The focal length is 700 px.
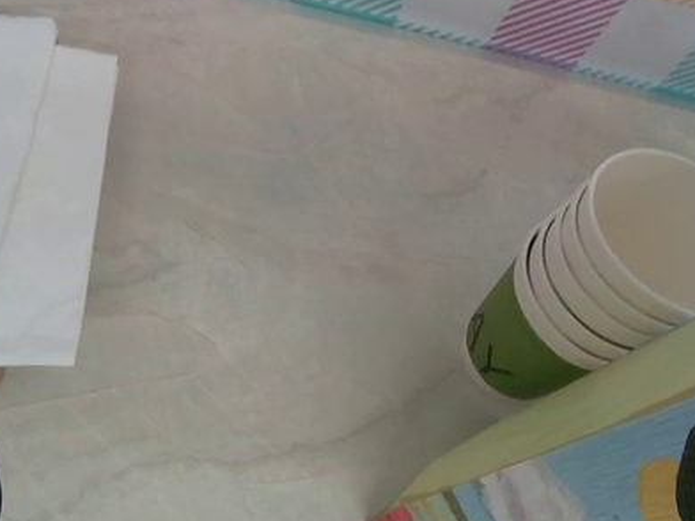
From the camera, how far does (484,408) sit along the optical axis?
43.9 cm

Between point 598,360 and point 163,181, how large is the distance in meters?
0.28

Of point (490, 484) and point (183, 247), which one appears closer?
point (490, 484)

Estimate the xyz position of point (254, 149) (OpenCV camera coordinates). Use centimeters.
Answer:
(-6.5, -7.7, 47.7)

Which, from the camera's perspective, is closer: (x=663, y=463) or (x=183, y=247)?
(x=663, y=463)

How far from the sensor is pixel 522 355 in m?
0.38

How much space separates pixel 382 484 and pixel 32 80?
30.1 cm

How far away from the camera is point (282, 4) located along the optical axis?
56.3 centimetres

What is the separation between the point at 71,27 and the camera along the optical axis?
480 millimetres

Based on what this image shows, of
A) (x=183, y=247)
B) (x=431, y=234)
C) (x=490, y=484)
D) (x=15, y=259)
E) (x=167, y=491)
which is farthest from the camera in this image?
(x=431, y=234)

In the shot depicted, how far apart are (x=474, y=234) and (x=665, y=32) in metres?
0.28

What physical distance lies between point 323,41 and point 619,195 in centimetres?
29.0

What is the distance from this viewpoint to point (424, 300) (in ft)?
1.52

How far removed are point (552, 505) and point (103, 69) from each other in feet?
1.10

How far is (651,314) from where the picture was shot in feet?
0.99

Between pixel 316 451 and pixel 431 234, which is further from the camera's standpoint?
pixel 431 234

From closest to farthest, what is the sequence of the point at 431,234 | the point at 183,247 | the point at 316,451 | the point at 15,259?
the point at 15,259 → the point at 316,451 → the point at 183,247 → the point at 431,234

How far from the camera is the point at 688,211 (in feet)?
1.12

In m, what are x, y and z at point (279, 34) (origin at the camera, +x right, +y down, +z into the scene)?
(-0.054, -0.177, 0.533)

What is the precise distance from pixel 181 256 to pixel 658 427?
12.28 inches

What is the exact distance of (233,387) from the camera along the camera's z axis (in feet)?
1.31

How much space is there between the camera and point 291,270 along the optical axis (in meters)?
0.44

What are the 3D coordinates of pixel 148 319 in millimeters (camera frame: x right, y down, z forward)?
(-115, 34, 403)
